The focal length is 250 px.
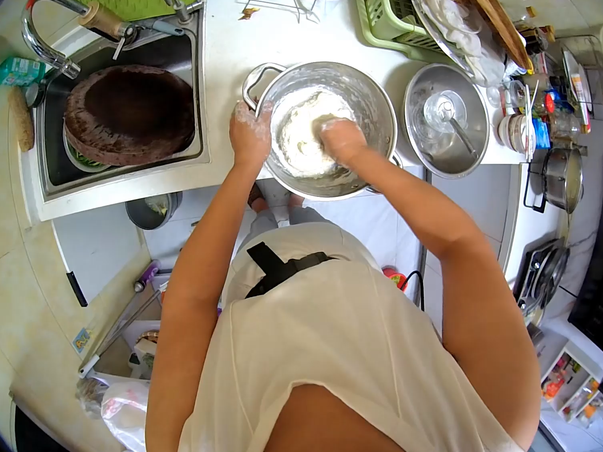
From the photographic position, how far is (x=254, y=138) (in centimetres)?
35.2

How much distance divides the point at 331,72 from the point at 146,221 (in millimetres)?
1350

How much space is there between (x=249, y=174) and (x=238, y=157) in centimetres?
3.4

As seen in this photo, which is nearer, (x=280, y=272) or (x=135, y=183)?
(x=280, y=272)

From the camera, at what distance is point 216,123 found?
0.49 meters

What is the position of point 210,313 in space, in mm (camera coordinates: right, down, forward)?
(-125, 120, 307)

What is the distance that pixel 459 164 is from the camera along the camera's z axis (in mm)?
593

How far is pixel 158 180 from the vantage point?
1.679 feet

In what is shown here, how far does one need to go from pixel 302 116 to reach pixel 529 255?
113.5cm

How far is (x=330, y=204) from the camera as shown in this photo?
1405mm

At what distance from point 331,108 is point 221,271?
0.37m

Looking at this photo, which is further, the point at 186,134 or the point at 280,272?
the point at 186,134

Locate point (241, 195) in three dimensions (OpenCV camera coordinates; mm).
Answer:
(-91, -45, 364)

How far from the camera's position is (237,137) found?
35.6 centimetres

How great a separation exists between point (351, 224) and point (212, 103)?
3.717 ft

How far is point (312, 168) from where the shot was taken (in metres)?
0.54

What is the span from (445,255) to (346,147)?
0.23 m

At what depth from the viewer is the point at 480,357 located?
0.506 ft

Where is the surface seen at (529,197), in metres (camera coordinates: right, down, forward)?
(0.906, -0.104, 0.655)

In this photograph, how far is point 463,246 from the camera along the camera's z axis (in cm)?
25.6
